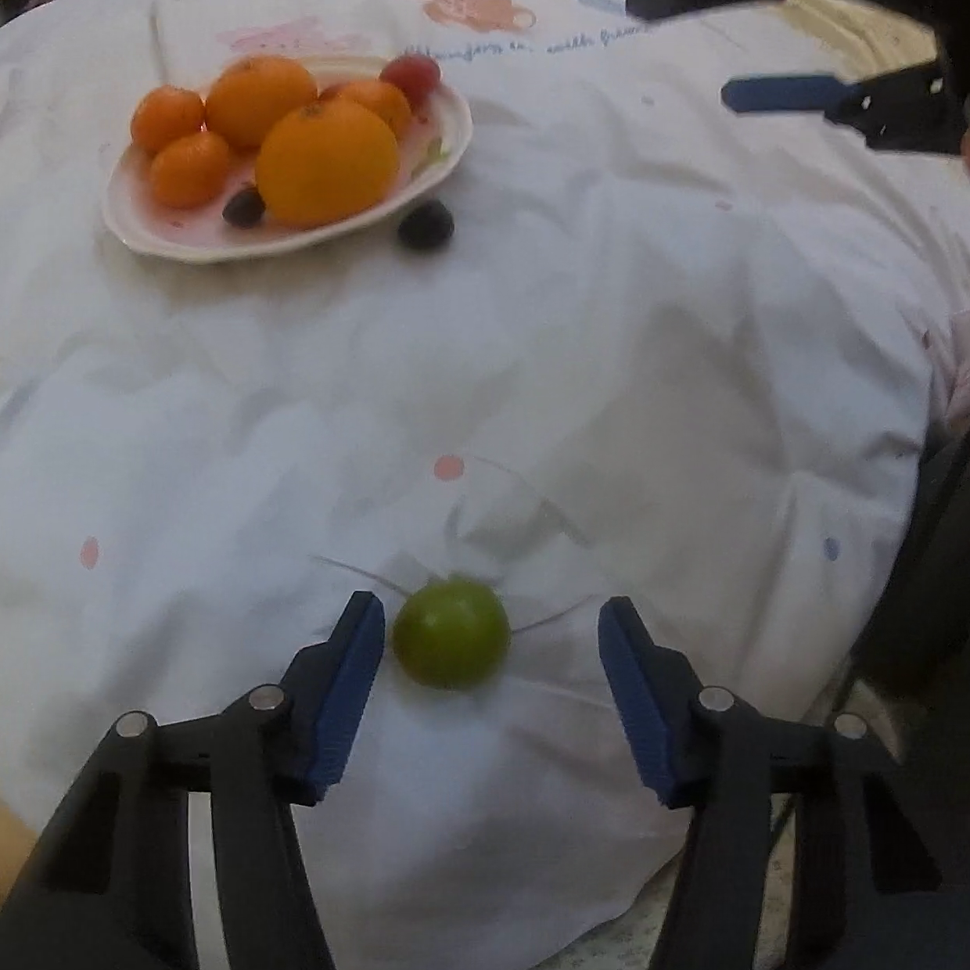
Copying the photo's arrangement of the dark grape near (245,206) and the red tomato near (411,73) onto a shelf, which side would the red tomato near (411,73) occupy, right or left?
=> right
After a horizontal flip of the image, would the dark grape near (245,206) sit on the left side of the green fruit near (452,634)?
=> no
If a radar at the camera scanned the scene, which of the green fruit near (452,634) or the red tomato near (411,73) would give the shorter echo delay?
=> the green fruit
Using a heat-style depth colormap where near is light and far is dark, would the red tomato near (411,73) or the green fruit near (452,634) be the lighter patch? Answer the green fruit near (452,634) or the red tomato near (411,73).
=> the green fruit
